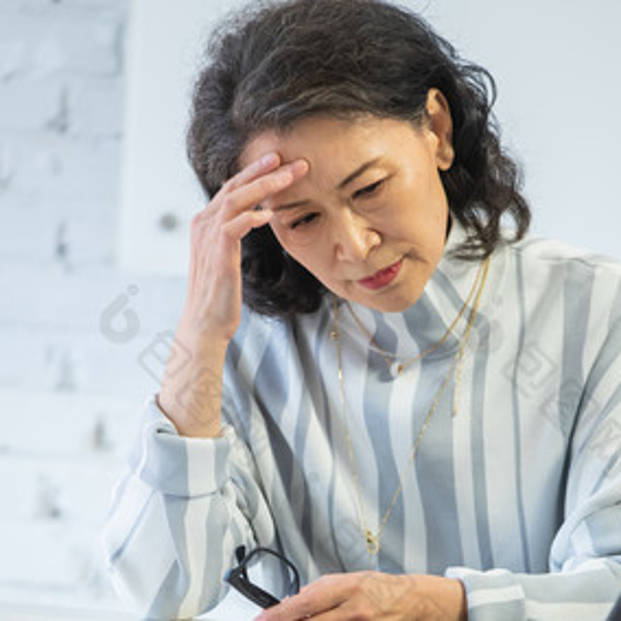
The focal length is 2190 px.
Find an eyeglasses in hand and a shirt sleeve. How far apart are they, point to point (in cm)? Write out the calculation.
Eyeglasses in hand: pixel (252, 587), depth ≈ 175.8 cm
Shirt sleeve: pixel (591, 499), depth ≈ 181.3 cm
Offset in the image plane ≈ 28.7 cm
Depth offset = 181.3 - 175.8 = 5.5 cm
Total distance = √(offset in the image plane² + depth offset²) = √(28.7² + 5.5²) = 29.2 cm
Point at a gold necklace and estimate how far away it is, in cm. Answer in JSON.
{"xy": [425, 423], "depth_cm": 192.3}
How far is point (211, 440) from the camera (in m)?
1.82
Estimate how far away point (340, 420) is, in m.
1.95
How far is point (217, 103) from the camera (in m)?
1.88
